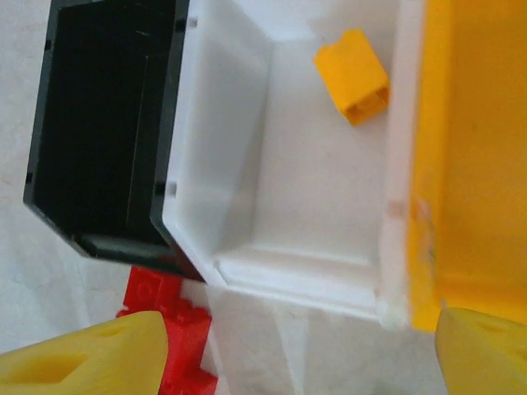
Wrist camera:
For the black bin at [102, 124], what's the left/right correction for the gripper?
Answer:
That's 5.8 inches left.
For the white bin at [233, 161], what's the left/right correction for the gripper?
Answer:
That's 1.6 inches left.
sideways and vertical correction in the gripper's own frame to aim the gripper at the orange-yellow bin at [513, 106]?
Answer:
It's 4.5 inches right and 1.1 inches up in the gripper's frame.
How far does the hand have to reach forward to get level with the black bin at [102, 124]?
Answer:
Something like 8.0 inches.
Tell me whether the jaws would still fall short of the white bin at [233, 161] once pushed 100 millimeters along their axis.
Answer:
yes
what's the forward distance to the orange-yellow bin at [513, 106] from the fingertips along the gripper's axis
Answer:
Roughly 5.0 inches ahead of the tips.
